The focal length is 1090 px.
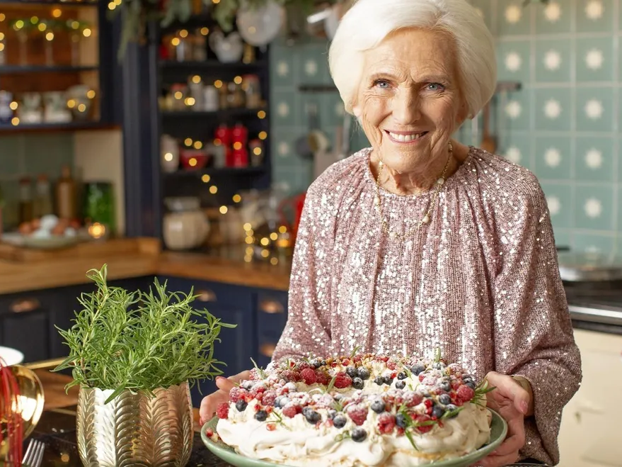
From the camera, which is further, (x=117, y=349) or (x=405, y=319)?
(x=405, y=319)

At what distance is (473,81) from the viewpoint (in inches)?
63.2

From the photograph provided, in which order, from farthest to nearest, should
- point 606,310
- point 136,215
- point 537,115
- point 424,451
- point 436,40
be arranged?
point 136,215 → point 537,115 → point 606,310 → point 436,40 → point 424,451

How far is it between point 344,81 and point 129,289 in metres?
2.52

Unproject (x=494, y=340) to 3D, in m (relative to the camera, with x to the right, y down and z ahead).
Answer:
(0.27, 0.16, 1.60)

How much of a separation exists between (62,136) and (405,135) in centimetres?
318

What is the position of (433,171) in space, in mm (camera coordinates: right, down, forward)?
(187, -94, 1663)

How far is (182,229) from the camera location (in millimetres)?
4222

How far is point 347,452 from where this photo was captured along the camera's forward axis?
1175 mm

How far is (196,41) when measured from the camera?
4375 mm

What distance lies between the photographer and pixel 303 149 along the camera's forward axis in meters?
4.40

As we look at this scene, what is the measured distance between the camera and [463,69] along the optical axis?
1.59 metres

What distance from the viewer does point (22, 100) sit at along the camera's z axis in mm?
4092

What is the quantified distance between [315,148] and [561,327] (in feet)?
9.18

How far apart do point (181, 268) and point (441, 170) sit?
2397 millimetres

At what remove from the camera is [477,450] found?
4.00ft

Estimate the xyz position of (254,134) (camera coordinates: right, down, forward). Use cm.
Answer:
(-24, -42, 467)

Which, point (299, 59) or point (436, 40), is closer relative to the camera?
point (436, 40)

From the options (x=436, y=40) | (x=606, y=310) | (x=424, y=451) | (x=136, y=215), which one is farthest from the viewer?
(x=136, y=215)

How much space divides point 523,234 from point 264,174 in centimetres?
319

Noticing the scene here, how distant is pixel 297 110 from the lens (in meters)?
4.51

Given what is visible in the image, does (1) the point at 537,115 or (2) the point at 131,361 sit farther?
(1) the point at 537,115

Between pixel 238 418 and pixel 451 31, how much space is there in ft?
2.19
